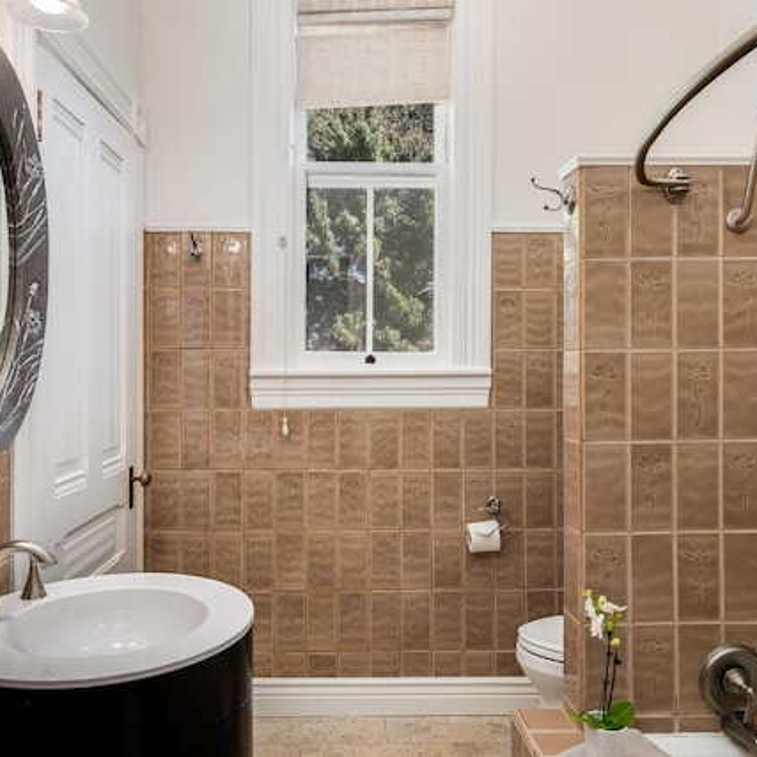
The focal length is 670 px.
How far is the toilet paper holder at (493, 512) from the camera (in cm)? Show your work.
Edge pixels: (493, 494), (493, 531)
Physical size ≈ 13.3 cm
Apparent size = 531 - 494 = 37 px
Depth = focal length × physical size / apparent size = 670 × 13.3 / 37 = 240.8 cm
